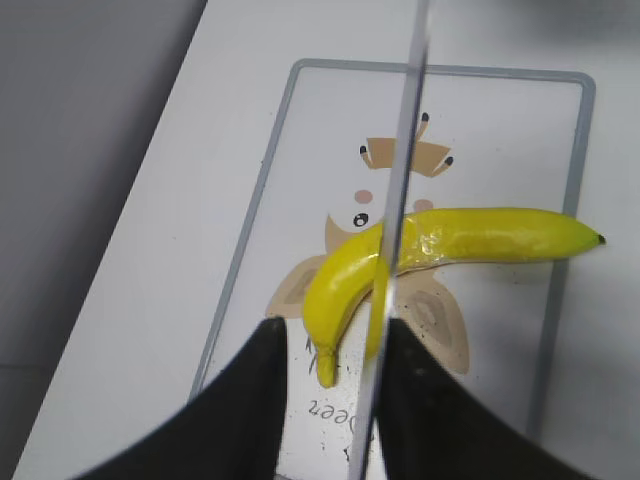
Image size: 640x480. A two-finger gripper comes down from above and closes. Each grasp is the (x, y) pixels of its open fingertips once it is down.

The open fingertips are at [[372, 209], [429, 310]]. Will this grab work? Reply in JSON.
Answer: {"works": true}

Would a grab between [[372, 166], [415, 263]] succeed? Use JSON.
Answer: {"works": false, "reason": "finger_hits_object"}

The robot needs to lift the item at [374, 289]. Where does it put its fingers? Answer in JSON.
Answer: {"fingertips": [[393, 214], [437, 291]]}

